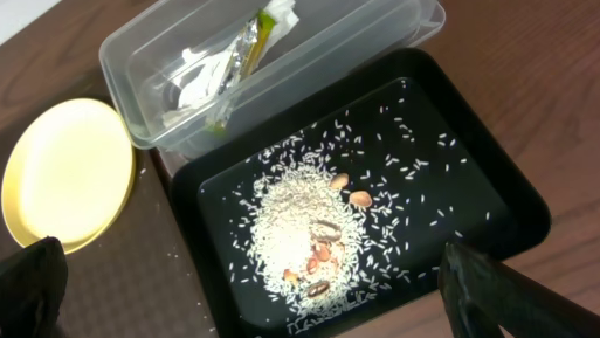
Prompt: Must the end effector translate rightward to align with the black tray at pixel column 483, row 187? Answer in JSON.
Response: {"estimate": true}

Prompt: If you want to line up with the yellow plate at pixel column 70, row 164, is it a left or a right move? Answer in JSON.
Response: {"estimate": "left"}

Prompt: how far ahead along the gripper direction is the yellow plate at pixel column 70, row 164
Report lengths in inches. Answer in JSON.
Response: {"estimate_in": 12.9}

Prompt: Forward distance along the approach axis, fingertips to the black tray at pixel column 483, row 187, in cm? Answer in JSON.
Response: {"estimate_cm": 19.6}

